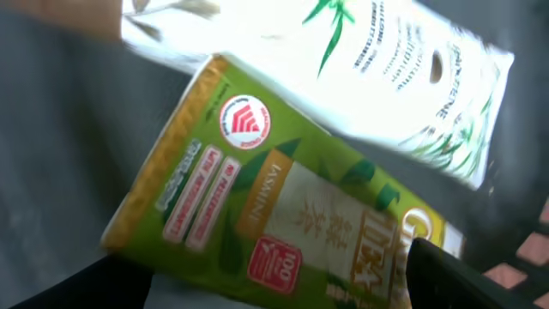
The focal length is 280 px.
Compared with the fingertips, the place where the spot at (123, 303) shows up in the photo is lower.
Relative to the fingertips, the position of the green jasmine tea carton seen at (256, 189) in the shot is higher.
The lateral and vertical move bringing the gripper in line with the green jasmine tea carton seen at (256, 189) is 0.4 cm left and 3.0 cm up.
